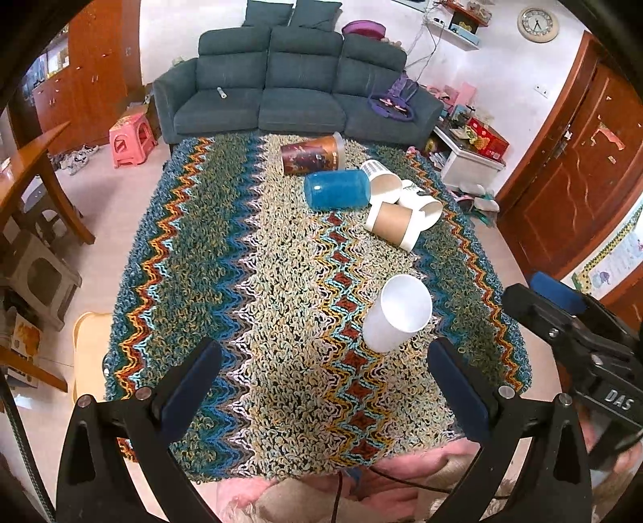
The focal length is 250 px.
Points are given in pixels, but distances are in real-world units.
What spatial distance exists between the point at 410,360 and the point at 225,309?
0.799 ft

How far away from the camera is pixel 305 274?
0.333m

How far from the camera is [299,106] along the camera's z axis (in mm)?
1389

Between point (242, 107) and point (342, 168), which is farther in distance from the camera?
point (242, 107)

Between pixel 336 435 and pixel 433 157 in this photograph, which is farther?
pixel 433 157

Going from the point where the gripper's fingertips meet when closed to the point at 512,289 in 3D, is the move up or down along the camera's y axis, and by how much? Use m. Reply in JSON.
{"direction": "up", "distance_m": 0.024}

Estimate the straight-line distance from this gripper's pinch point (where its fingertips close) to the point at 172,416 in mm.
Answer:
87

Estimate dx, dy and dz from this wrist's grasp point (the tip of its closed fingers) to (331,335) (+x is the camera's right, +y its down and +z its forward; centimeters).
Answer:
(1.1, 4.6, 16.4)

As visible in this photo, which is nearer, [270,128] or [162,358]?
[162,358]

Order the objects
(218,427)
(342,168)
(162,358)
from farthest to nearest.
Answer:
1. (342,168)
2. (162,358)
3. (218,427)

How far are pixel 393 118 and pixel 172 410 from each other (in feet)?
6.044

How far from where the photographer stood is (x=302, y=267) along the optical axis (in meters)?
0.339

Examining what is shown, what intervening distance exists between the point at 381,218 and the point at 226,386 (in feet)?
1.011

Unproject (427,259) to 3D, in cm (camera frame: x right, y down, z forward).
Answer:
(18.0, -1.7, 39.7)

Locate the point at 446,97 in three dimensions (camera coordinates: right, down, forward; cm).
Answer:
(119.7, -165.9, 173.5)

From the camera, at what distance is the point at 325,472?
0.656 feet

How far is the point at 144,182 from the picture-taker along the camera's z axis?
126.3 centimetres

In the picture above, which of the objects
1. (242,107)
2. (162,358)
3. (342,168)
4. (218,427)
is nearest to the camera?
(218,427)

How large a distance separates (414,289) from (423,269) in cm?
15.5

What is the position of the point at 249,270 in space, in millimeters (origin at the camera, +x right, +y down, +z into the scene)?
(-99, 1, 322)

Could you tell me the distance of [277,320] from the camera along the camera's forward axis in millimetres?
290

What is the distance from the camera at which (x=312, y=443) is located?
21.7 centimetres

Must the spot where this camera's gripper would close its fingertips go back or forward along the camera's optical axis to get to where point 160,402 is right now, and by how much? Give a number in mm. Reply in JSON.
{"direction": "back", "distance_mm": 71}

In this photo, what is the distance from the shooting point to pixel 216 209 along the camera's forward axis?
368mm

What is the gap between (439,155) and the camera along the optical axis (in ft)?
5.654

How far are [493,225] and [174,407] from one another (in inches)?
86.60

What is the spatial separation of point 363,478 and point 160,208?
1.615 feet
